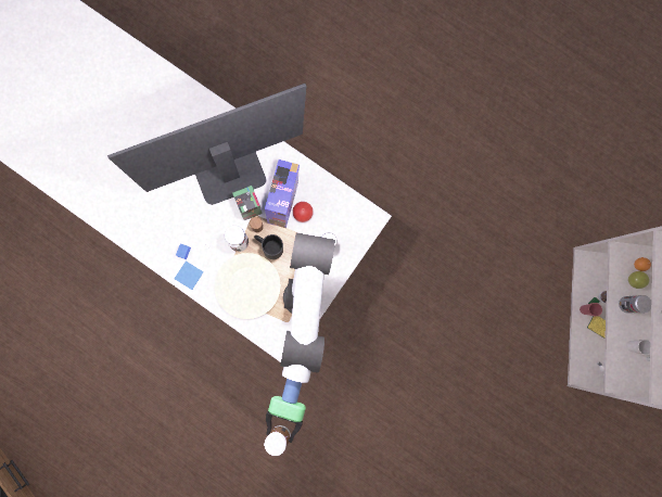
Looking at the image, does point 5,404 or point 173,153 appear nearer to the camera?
point 173,153

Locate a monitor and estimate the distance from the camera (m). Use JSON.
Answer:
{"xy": [217, 141], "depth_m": 1.320}

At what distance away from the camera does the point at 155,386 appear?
2225 mm

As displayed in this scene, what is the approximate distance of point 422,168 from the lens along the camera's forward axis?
8.211 ft

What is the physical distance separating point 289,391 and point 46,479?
5.552 ft

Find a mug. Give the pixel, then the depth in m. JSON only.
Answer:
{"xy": [271, 245], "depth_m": 1.591}

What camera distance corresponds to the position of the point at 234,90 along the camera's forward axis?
2472 millimetres

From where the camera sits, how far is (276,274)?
1.567 m

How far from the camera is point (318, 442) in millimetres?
2260

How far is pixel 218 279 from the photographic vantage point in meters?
1.548

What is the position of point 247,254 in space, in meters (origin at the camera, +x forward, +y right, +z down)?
(1.567, -0.276, 0.020)

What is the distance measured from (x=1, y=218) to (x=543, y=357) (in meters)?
2.764

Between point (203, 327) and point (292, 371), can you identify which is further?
point (203, 327)

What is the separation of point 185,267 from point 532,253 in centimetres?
176.6

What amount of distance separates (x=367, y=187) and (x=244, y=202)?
1.090m

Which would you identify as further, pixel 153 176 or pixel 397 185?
pixel 397 185

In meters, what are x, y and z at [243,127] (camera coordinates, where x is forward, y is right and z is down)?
(1.302, -0.240, -0.331)

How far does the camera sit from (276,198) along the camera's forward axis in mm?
1396

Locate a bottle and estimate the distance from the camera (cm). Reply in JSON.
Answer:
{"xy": [277, 441], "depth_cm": 115.0}

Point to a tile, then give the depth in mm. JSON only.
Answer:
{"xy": [189, 275], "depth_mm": 1552}

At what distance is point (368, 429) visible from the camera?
229.1cm
